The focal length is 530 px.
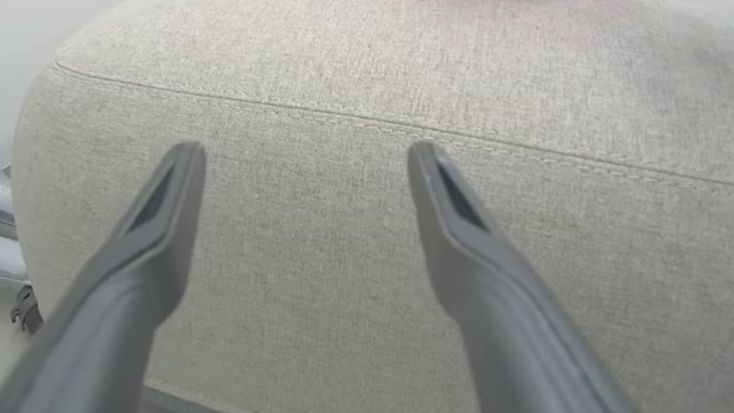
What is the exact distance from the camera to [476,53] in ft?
0.901

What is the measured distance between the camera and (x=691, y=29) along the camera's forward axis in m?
0.299

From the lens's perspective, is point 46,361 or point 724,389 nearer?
point 46,361

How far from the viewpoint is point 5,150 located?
61.2 centimetres

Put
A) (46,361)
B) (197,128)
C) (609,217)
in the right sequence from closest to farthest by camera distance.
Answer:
(46,361) → (609,217) → (197,128)

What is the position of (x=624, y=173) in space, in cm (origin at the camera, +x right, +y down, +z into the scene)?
(11.1, -1.5, 23.7)

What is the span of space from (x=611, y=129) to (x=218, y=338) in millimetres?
240

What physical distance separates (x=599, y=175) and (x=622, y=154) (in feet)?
0.046

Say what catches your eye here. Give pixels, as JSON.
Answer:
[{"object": "seat", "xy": [496, 201]}]

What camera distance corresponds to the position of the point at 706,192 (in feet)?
0.762

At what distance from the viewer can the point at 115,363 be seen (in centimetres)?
6.9

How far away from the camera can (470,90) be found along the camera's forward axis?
257 millimetres

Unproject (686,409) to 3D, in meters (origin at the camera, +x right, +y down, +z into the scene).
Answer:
(0.143, 0.090, 0.261)

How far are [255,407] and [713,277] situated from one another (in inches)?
10.38

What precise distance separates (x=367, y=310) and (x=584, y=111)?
14.2cm

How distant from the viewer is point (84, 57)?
30.3cm

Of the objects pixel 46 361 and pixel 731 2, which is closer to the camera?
pixel 46 361

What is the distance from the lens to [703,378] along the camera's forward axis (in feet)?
0.824
